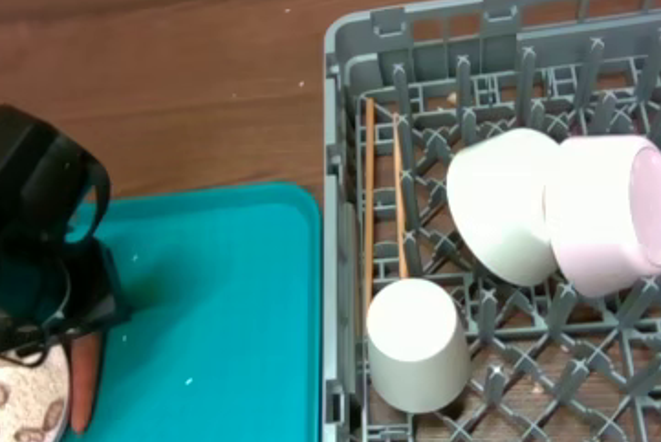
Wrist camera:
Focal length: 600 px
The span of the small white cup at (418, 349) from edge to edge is 6.2 centimetres.
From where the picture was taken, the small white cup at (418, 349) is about 36.3 centimetres away.
